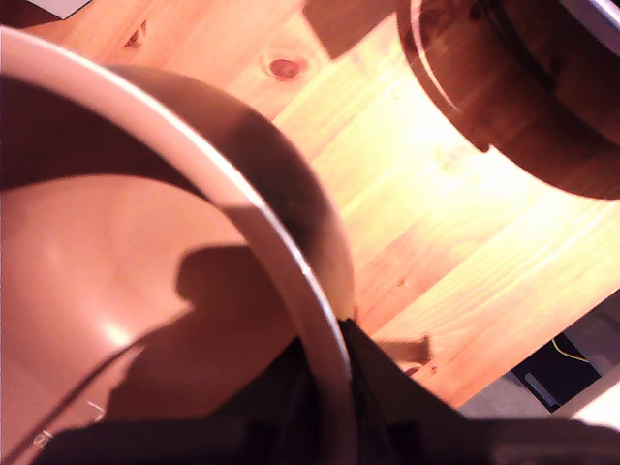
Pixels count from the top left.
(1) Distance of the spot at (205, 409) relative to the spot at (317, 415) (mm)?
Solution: Best guess: 97 mm.
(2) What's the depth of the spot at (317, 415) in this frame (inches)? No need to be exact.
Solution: That's 4 in.
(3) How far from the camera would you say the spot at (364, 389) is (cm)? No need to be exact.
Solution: I'd estimate 9 cm.
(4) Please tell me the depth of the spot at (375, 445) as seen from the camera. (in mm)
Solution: Around 84 mm.
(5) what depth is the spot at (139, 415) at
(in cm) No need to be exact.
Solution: Roughly 18 cm.
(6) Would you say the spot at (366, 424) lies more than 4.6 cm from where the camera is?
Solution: yes
